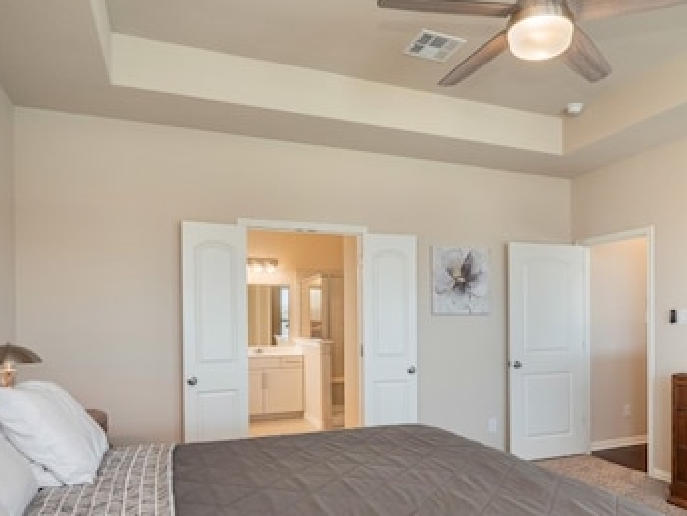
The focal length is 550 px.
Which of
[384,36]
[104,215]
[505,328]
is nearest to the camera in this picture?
[384,36]

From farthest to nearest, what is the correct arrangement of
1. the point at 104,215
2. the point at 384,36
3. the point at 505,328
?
the point at 505,328 > the point at 104,215 > the point at 384,36

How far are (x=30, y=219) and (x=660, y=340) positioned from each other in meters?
4.58

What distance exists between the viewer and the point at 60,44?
3.14 meters

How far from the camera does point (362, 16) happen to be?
10.6 feet

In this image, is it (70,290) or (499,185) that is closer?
(70,290)

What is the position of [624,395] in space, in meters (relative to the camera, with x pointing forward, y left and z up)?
(5.13, -2.89, -1.41)

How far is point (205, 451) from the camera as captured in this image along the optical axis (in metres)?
2.44

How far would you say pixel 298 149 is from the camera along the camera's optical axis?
448cm

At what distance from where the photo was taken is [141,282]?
4058 mm

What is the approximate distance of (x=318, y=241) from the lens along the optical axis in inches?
303

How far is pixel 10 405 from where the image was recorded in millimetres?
1948

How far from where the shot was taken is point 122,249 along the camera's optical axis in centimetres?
404

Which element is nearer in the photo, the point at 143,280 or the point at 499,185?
the point at 143,280

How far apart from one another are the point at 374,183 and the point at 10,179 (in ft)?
8.03

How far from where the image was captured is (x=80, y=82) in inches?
140

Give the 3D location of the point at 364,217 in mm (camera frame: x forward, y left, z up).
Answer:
(4564, -204, 306)

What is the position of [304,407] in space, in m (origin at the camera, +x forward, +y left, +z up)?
(7.07, 0.46, -1.98)

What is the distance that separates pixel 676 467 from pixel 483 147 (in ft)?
9.14

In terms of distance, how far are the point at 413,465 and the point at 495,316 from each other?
300 cm

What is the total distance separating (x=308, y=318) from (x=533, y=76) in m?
4.73

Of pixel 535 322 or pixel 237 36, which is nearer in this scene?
pixel 237 36

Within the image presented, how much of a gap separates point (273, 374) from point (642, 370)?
440 centimetres
